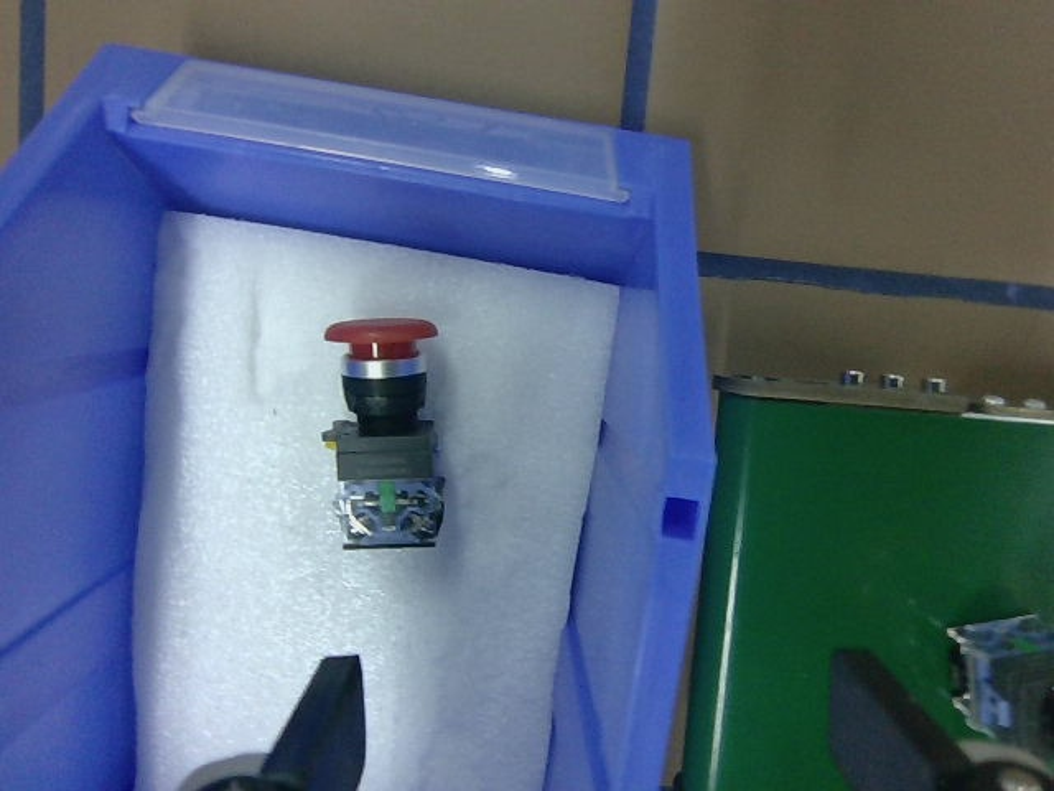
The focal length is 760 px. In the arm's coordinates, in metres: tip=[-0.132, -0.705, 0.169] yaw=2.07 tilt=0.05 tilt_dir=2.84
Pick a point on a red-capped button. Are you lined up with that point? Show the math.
Red-capped button: at (374, 338)
Where the gripper would land: (554, 520)
Gap right in the image ≈ -0.059 m
Gap up in the image ≈ 0.071 m
Image right, in the arm's axes = (cos(yaw), sin(yaw)) = (cos(2.07), sin(2.07)) = (-0.479, 0.878)
Image up, in the arm's axes = (-sin(yaw), cos(yaw)) = (-0.878, -0.479)
Move = gap right · image right + gap up · image up = -0.059 · (-0.479, 0.878) + 0.071 · (-0.878, -0.479) = (-0.034, -0.086) m
Target = tip + move = (-0.132, -0.705) + (-0.034, -0.086) = (-0.166, -0.791) m
Length of the move = √((-0.034)² + (-0.086)²) = 0.092 m
Lined up (within 0.02 m)? 0.092 ≥ 0.02, so no
